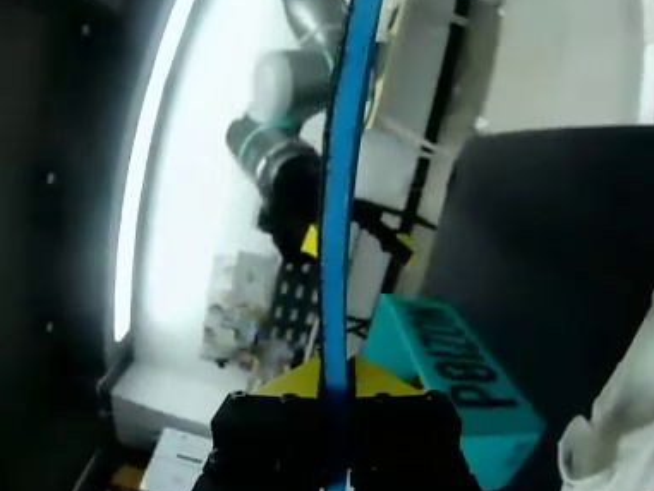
Estimate, in the real 3D scene, the distance from point <397, 91> to point <48, 280>. I need it in cm. Reply in plain English.
Answer:
Looks like 363 cm.
What is the depth value of point <48, 280> in cm? Reply in plain English.
Answer:
Point <48, 280> sits about 262 cm away.
Work out whether point <306, 400> or point <208, 69> is the more distant one. Reply in plain English.
Answer:
The farther one is point <208, 69>.
Say how far point <208, 69> is from point <78, 469>. I need it in cm. Reply in plain English.
Answer:
Looks like 407 cm.
Is the camera closer to point <78, 469> than to point <555, 139>? Reply YES or NO.
Answer:
NO
